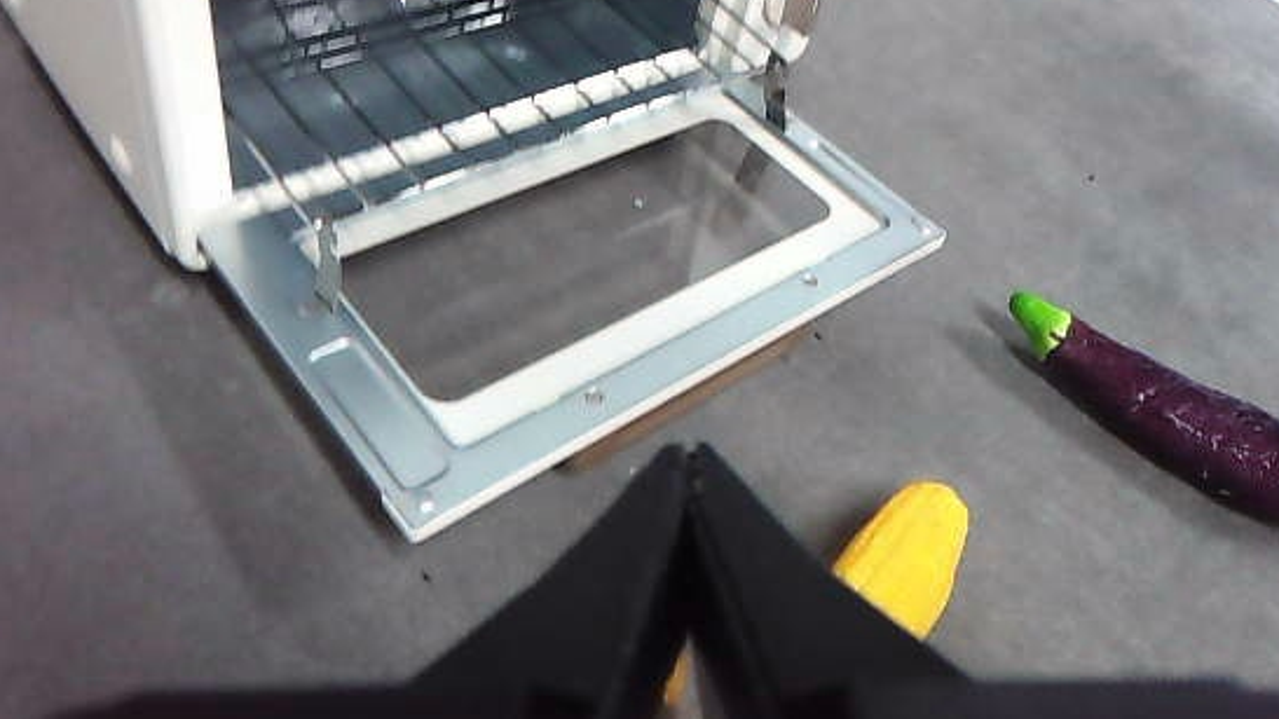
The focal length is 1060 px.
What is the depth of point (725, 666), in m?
0.096
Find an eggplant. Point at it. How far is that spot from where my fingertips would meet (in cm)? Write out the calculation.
Where the fingertips would meet: pixel (693, 521), depth ≈ 12.3 cm
Eggplant: pixel (1247, 457), depth ≈ 47.2 cm
Ahead = object depth - fingertip depth = 47.2 - 12.3 = 34.9 cm
Right of the fingertips ≈ 24.7 cm
Down from the fingertips ≈ 5.5 cm
Total distance = √(ahead² + right² + down²) = √(34.9² + 24.7² + 5.5²) = 43.1 cm
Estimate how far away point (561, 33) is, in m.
0.610
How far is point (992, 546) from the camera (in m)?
0.449
